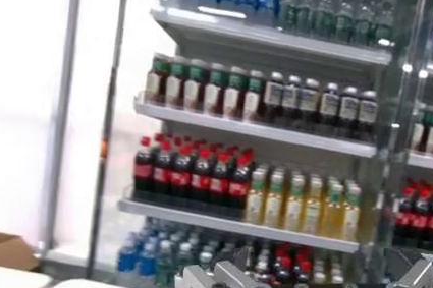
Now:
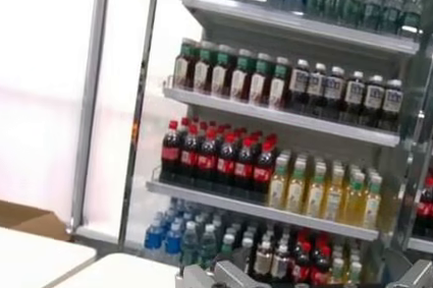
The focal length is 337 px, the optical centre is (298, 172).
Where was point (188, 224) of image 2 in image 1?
[163, 243]
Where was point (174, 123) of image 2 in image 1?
[146, 139]
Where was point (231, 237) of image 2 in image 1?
[208, 255]
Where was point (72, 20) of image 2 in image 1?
[40, 37]
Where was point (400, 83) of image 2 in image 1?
[375, 94]
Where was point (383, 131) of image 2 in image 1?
[360, 142]
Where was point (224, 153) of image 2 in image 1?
[199, 168]
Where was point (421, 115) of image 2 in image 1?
[395, 125]
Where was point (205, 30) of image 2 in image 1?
[178, 45]
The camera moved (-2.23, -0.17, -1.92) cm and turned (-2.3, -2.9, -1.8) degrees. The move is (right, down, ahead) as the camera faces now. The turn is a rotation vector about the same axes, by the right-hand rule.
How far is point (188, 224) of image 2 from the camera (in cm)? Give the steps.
Match in image 1: (163, 243)
Lens distortion: small
With the camera's turn undone = (163, 243) rotated by (2.3, 2.9, 1.8) degrees = (181, 224)
Shift in x = 181 - 188 = -7 px, too small to triangulate
Depth ~ 126.8 cm
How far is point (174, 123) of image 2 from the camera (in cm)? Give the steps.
Match in image 1: (146, 139)
Lens distortion: small
With the camera's turn undone = (146, 139) rotated by (2.3, 2.9, 1.8) degrees = (167, 122)
Shift in x = 167 - 174 = -7 px, too small to triangulate
Depth ~ 125.8 cm
